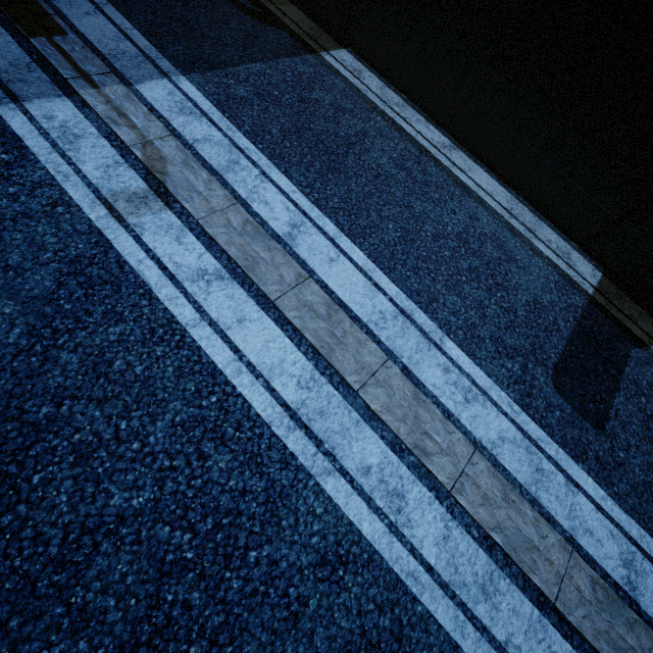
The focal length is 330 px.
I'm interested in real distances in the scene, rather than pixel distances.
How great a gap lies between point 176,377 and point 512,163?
6.25 meters

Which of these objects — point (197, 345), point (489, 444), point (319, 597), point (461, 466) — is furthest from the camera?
point (489, 444)

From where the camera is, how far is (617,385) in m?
4.39

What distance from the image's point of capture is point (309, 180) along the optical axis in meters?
4.40

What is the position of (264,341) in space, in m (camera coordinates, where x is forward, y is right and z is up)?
(3.18, -0.60, -0.14)

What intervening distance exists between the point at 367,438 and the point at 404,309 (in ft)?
5.19

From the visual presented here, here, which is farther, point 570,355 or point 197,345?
point 570,355

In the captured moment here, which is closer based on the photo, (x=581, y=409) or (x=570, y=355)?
(x=581, y=409)

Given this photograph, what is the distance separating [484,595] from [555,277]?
443 centimetres

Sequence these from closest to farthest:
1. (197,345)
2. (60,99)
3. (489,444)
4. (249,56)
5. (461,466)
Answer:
(197,345) < (461,466) < (489,444) < (60,99) < (249,56)

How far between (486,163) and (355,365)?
5071 mm

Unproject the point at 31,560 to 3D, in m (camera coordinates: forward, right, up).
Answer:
(2.06, -1.86, -1.48)

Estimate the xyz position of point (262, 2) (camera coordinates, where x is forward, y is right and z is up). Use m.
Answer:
(6.24, -1.22, 6.19)

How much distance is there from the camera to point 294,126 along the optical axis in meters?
4.83

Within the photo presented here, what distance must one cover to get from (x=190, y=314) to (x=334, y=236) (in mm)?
1982

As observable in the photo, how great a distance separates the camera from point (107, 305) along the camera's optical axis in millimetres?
2895

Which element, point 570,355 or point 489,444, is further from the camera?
point 570,355

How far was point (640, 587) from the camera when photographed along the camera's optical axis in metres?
3.21

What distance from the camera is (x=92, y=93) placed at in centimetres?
392

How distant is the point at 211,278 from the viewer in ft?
10.9

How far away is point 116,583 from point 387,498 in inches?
80.5

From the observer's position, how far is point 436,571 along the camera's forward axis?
2.72 metres

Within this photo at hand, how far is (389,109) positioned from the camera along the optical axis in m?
5.85
